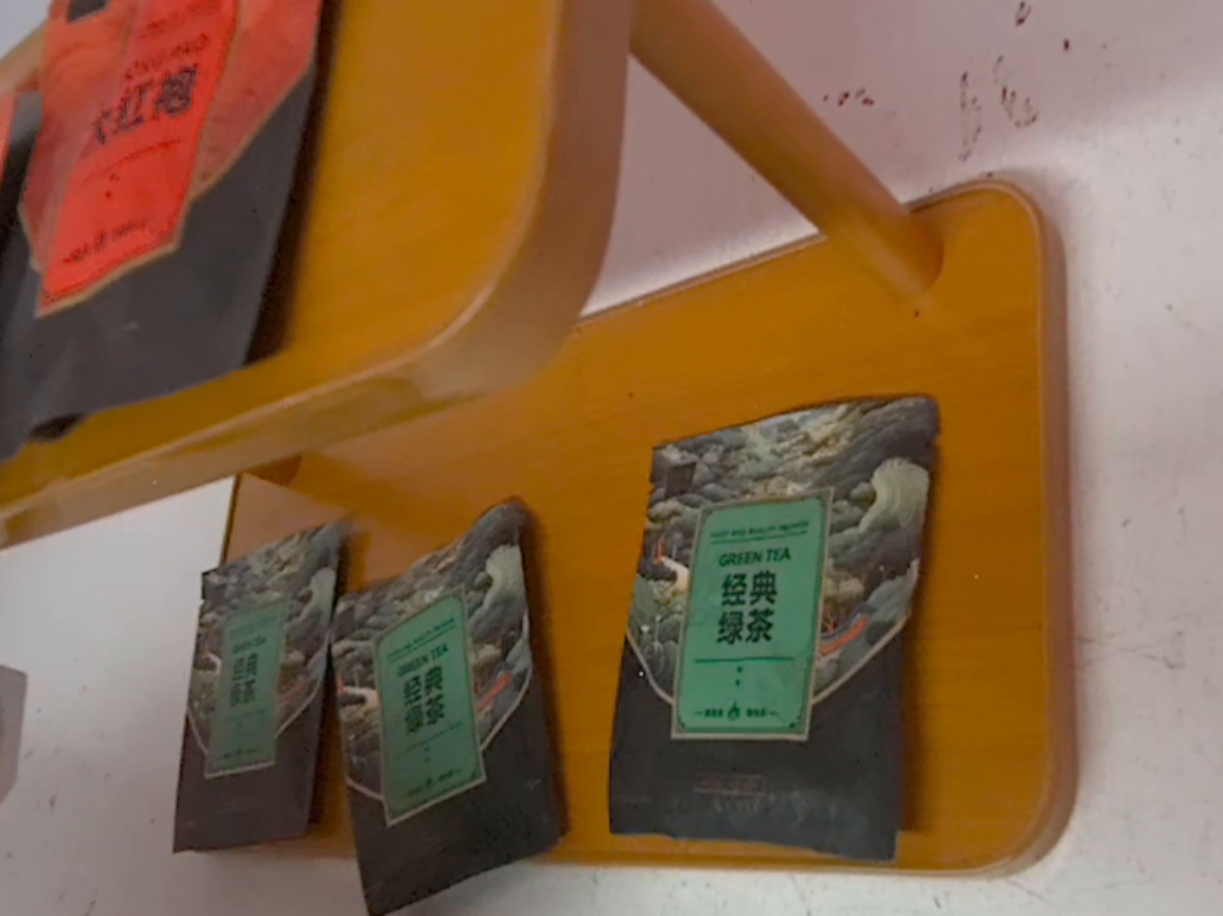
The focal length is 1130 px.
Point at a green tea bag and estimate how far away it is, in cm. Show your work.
Pixel: (445, 716)
Opposite edges: (424, 560), (464, 877)
Apparent size = sqrt((464 - 424)^2 + (877 - 560)^2) = 320 px
True size: about 8.1 cm
Distance = focal length * true size / apparent size = 1130 * 8.1 / 320 = 28.6 cm
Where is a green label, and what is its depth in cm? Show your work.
Pixel: (748, 652)
Opposite edges: (741, 736), (760, 503)
Apparent size = sqrt((760 - 741)^2 + (736 - 503)^2) = 234 px
True size: about 4.9 cm
Distance = focal length * true size / apparent size = 1130 * 4.9 / 234 = 23.7 cm
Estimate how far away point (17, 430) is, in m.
0.164
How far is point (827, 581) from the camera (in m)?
0.235
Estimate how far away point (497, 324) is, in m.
0.114
